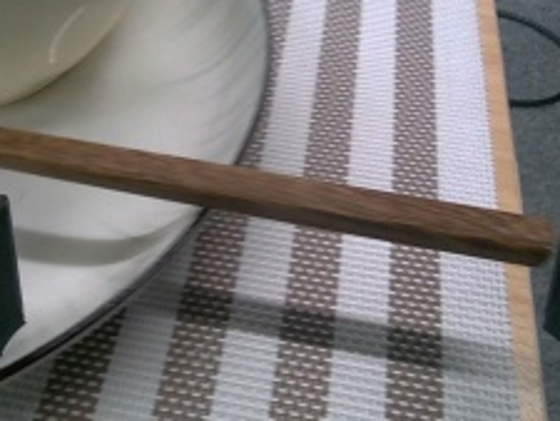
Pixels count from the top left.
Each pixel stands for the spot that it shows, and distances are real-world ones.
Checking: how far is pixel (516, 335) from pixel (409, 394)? Just about 1.1 inches.
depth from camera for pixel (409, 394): Roughly 4.5 inches.
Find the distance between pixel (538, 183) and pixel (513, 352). 36.1 inches
